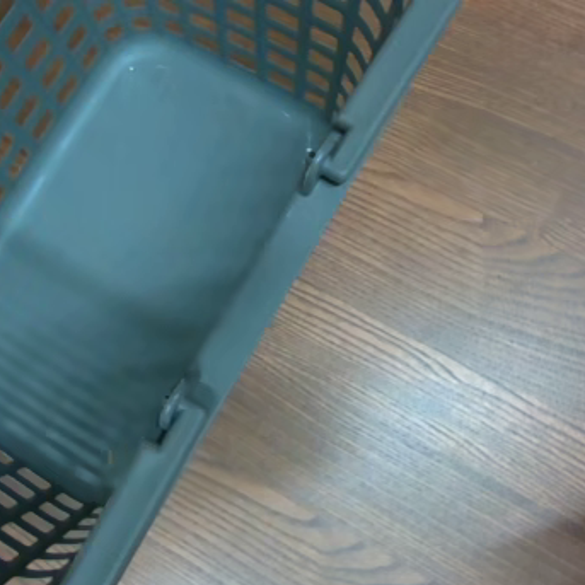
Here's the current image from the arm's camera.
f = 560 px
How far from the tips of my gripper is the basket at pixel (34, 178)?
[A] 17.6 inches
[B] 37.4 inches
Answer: A
